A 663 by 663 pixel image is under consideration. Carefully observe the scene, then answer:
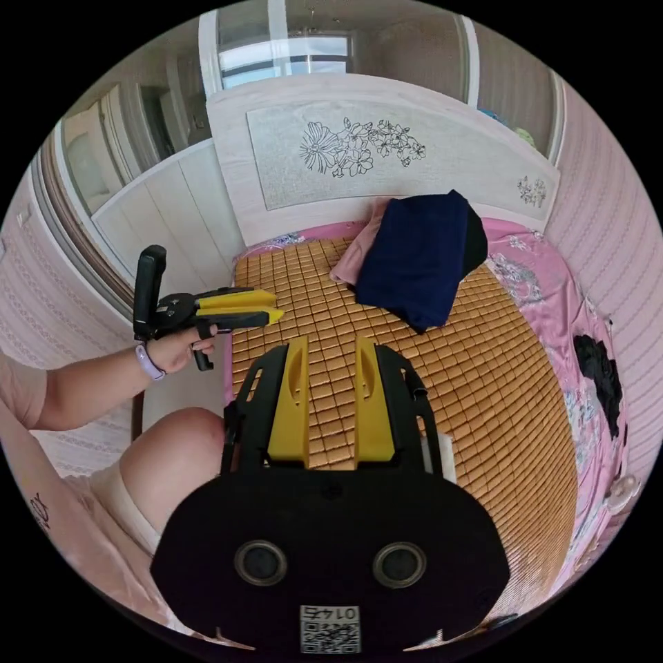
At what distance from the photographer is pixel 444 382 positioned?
371mm

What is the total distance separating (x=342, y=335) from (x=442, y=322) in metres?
0.227

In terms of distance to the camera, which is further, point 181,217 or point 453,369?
point 181,217

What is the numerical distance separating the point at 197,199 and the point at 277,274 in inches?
20.86

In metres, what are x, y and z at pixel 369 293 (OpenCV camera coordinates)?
(0.088, -0.105, 0.440)

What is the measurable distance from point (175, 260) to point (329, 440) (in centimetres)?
101.8

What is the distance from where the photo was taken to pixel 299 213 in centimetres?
57.8

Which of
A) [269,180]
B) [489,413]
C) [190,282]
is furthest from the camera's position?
[190,282]

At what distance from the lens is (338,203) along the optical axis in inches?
22.56

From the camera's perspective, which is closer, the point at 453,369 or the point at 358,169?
the point at 453,369

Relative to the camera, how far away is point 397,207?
426 millimetres

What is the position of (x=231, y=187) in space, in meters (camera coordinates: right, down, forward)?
(-0.319, -0.476, 0.450)

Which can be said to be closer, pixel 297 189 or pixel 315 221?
pixel 297 189

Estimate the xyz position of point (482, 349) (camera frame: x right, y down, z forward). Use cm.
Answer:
(38.2, 2.8, 40.4)

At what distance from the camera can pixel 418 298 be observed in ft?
1.295

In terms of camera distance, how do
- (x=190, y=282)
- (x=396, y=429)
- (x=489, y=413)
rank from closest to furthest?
1. (x=396, y=429)
2. (x=489, y=413)
3. (x=190, y=282)

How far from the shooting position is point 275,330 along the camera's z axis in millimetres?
445

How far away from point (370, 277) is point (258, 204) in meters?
0.453

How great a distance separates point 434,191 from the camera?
0.570 m

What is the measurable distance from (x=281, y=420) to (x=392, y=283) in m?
0.409

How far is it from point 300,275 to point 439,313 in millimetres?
376

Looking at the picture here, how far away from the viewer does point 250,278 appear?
537 mm

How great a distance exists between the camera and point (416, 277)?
39.9 cm
